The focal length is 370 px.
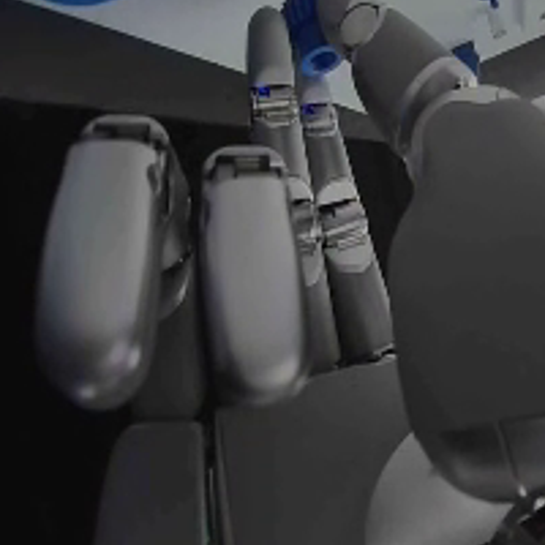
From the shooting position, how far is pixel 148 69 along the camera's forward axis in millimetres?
187

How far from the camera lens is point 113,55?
0.17 metres

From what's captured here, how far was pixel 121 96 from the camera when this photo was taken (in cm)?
21.1

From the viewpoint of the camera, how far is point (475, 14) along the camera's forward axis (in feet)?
0.56
